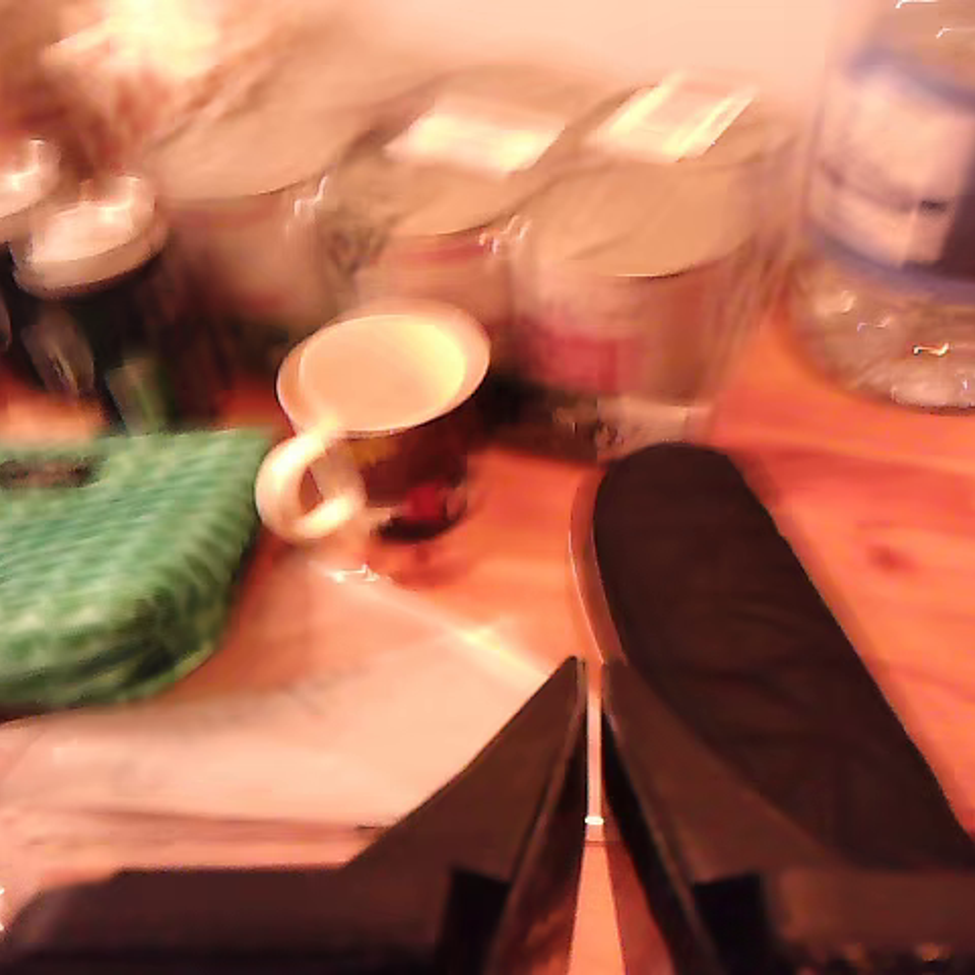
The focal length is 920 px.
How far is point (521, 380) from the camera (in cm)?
46.1
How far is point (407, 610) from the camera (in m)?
0.42
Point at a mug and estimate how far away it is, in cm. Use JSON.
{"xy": [372, 391], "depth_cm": 41.9}
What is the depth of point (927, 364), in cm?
50.0
